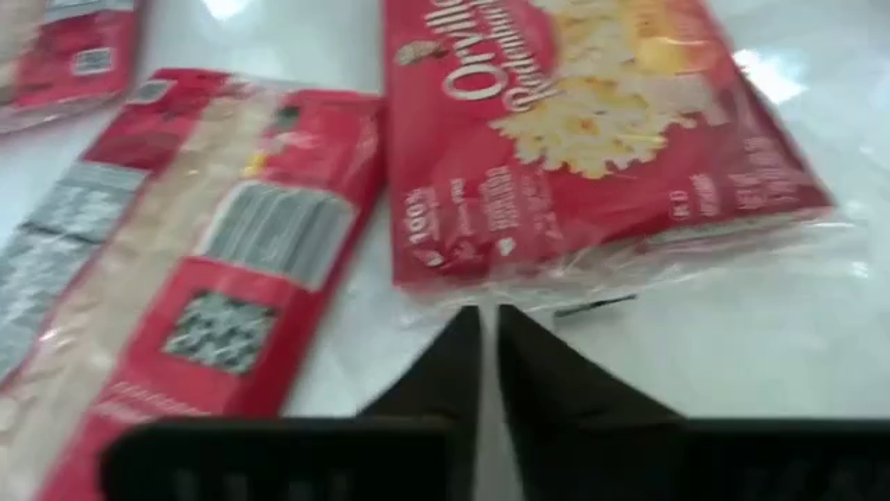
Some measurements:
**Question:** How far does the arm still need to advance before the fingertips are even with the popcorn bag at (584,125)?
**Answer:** About 27 millimeters.

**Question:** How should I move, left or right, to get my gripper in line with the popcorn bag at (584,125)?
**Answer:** Right.

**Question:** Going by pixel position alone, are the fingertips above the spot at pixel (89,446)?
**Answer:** Yes.

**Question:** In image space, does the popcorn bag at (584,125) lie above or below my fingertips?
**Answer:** Above.

